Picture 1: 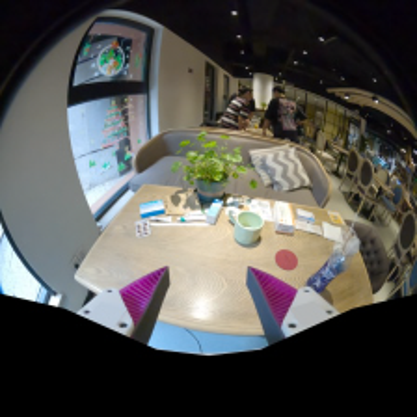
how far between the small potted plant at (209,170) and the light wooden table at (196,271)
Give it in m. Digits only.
0.386
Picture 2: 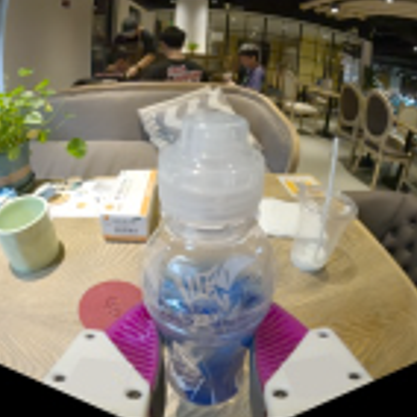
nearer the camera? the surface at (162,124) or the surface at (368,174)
surface at (162,124)
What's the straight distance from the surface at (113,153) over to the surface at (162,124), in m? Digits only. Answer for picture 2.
0.294
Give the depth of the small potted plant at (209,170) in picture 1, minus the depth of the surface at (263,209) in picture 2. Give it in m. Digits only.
0.143
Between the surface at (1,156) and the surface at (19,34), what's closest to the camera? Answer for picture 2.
surface at (1,156)
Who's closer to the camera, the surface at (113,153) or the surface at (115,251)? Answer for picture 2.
surface at (115,251)
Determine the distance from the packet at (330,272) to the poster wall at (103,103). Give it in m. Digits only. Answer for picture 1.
1.746
